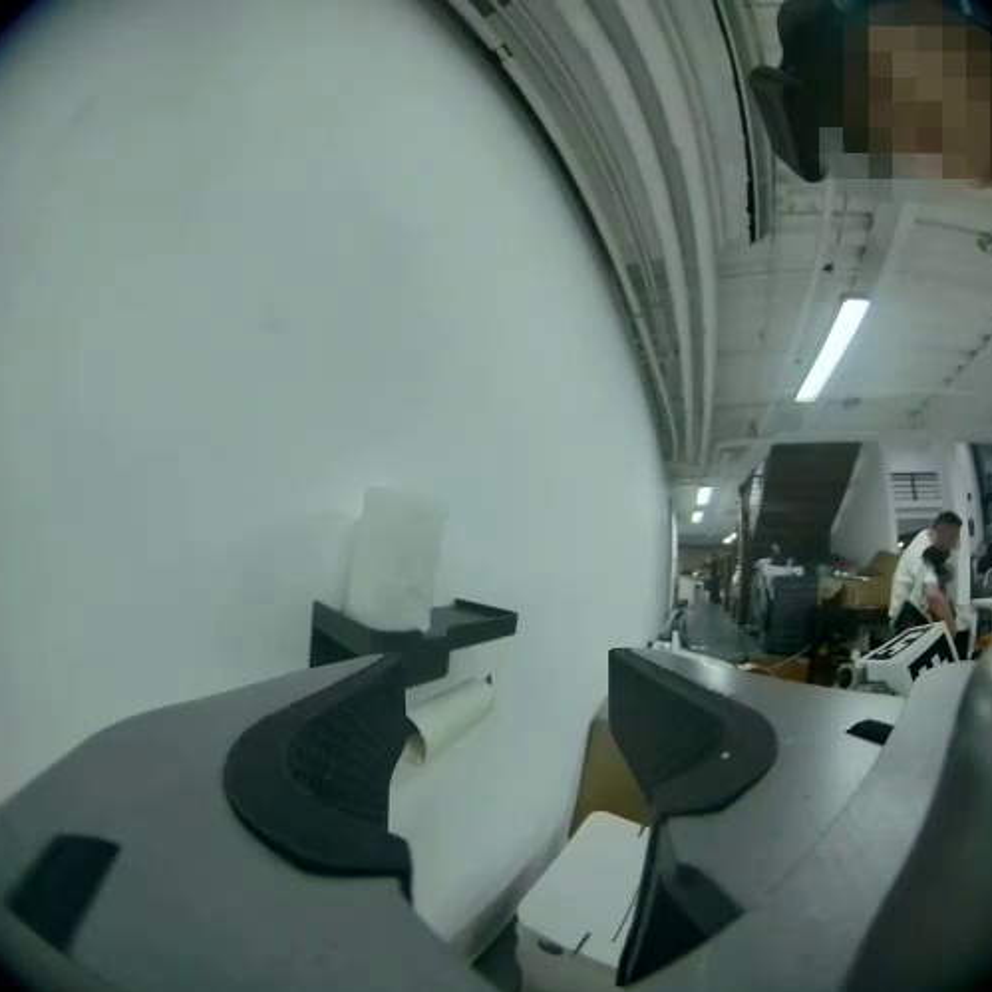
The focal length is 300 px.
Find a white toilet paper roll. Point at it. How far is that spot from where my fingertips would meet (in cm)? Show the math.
Where the fingertips would meet: pixel (522, 647), depth ≈ 11.0 cm
White toilet paper roll: pixel (402, 527), depth ≈ 20.7 cm
Forward = object depth − fingertip depth = 20.7 − 11.0 = 9.7 cm
Right of the fingertips ≈ -7.8 cm
Down from the fingertips ≈ -4.1 cm
Straight-line distance = √(forward² + right² + down²) = √(9.7² + (-7.8)² + (-4.1)²) = 13.1 cm
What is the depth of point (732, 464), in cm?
351.5
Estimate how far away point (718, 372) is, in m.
2.126
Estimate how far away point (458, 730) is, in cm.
20.3
